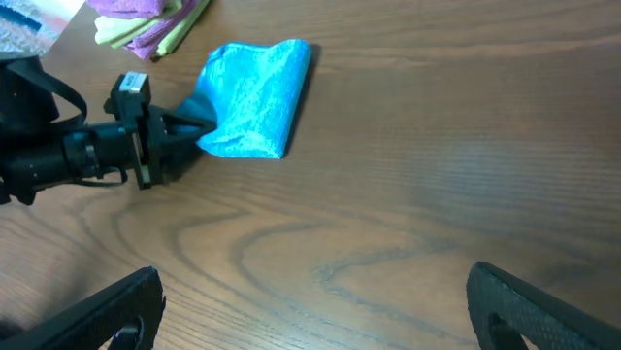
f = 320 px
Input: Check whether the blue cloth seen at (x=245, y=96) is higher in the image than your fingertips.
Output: Yes.
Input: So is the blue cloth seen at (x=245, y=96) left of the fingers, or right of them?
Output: Left.
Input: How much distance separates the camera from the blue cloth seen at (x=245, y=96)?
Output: Approximately 372 mm.
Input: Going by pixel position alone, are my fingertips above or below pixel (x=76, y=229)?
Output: Below.
